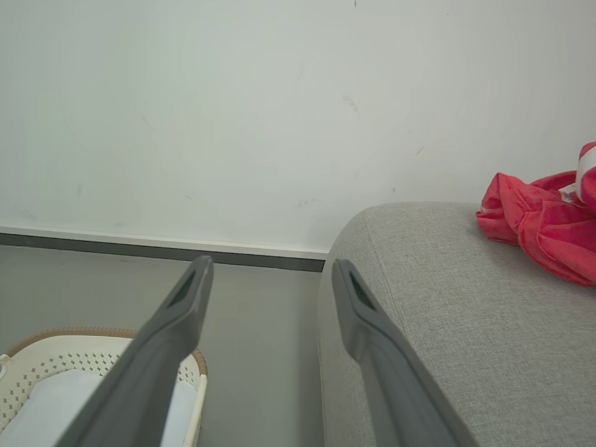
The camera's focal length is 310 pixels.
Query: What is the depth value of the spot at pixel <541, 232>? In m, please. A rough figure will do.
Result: Approximately 0.29 m
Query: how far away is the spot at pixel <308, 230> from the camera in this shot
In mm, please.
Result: Approximately 782 mm
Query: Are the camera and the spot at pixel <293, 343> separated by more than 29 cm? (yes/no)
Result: Yes
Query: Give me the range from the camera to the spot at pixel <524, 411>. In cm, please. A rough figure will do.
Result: Approximately 19 cm
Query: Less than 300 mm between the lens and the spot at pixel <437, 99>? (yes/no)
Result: No
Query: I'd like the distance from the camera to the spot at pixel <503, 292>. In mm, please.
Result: Approximately 284 mm
